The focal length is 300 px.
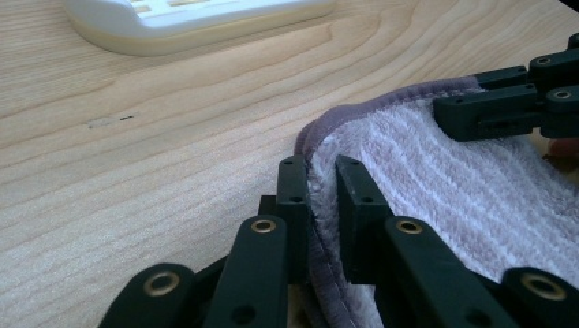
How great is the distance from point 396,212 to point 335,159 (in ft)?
0.10

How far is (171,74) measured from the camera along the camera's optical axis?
0.459 ft

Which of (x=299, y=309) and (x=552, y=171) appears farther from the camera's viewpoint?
(x=552, y=171)

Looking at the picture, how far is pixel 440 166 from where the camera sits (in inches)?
5.28

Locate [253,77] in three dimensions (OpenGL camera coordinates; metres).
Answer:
(-0.019, 0.045, -0.152)

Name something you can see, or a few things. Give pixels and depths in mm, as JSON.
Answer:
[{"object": "towel", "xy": [439, 179], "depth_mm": 129}]

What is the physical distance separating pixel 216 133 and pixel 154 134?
24 millimetres

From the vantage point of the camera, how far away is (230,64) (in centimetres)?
15.3

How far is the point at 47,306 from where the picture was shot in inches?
3.28

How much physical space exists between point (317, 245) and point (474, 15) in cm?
27.9

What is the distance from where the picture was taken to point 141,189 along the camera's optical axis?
0.352ft

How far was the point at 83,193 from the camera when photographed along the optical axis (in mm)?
102

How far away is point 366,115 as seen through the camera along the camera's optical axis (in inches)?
5.45

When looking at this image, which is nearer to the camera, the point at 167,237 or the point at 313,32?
the point at 167,237

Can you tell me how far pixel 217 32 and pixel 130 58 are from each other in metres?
0.04

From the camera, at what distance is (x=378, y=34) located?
0.20 metres

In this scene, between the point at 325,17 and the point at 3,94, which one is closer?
the point at 3,94

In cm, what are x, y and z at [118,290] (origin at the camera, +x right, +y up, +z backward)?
(-5.2, -3.8, -8.9)
